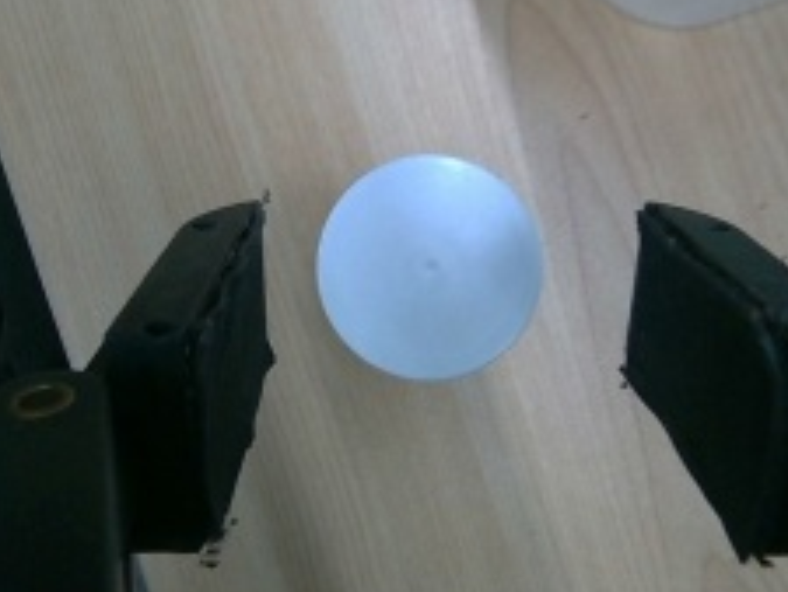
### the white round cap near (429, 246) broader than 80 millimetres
No

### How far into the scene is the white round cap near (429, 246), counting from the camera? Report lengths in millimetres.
135 millimetres

